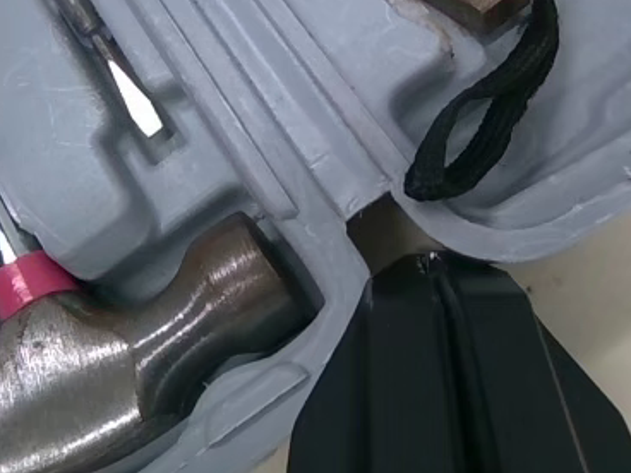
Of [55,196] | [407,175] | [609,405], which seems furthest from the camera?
[55,196]

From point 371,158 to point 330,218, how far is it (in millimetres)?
11

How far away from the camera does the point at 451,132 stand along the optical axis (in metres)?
0.10

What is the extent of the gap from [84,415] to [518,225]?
0.220 ft

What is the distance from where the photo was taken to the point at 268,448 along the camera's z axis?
0.09 meters

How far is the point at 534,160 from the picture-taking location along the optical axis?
0.10 m

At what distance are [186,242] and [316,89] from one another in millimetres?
32

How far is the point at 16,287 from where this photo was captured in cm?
10.7

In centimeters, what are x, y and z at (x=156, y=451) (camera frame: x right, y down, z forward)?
(-2.3, 3.1, 9.9)

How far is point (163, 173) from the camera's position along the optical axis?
10.8cm

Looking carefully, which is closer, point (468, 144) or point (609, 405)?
point (609, 405)

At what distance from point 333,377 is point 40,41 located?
0.08 m

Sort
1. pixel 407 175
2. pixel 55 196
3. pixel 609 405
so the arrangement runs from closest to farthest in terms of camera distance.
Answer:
pixel 609 405, pixel 407 175, pixel 55 196

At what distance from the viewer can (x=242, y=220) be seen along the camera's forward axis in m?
0.10

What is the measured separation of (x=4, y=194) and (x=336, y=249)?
0.06 meters

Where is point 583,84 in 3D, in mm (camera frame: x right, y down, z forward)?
(41, -23, 99)

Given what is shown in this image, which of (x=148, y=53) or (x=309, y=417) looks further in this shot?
(x=148, y=53)

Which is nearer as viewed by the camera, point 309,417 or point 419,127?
point 309,417

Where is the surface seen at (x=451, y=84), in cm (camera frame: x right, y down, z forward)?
(2.0, -2.3, 9.9)

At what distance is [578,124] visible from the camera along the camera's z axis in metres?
0.10

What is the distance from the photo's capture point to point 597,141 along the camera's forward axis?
0.311 ft

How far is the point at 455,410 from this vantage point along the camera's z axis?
0.07 metres
